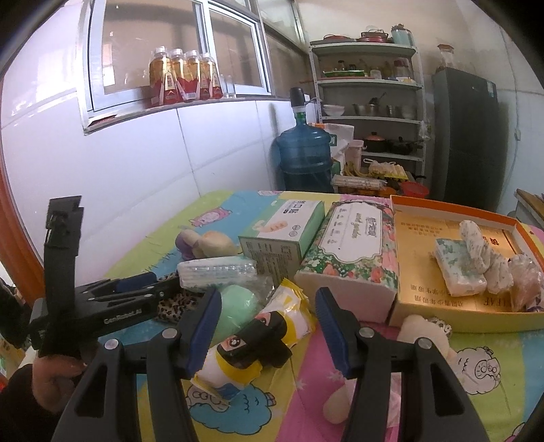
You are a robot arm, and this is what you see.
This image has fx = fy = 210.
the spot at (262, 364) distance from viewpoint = 134 millimeters
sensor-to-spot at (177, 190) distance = 495 millimeters
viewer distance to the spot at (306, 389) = 128 millimeters
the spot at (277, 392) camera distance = 130 millimeters
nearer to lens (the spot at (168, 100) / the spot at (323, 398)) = The spot at (323, 398)
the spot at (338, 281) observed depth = 151 millimeters
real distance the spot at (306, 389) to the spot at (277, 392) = 23 millimeters
